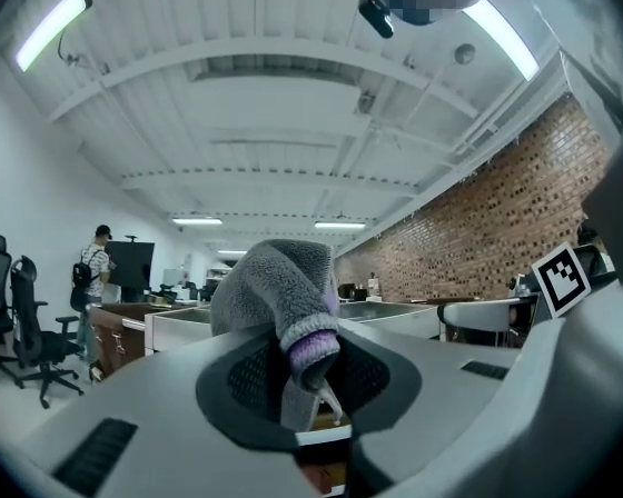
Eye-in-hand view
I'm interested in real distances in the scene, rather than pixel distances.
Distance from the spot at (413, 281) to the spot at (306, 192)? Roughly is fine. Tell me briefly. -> It's about 2.9 metres.
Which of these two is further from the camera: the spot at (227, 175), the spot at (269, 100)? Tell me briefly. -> Looks like the spot at (227, 175).
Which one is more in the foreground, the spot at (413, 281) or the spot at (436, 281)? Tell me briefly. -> Looks like the spot at (436, 281).
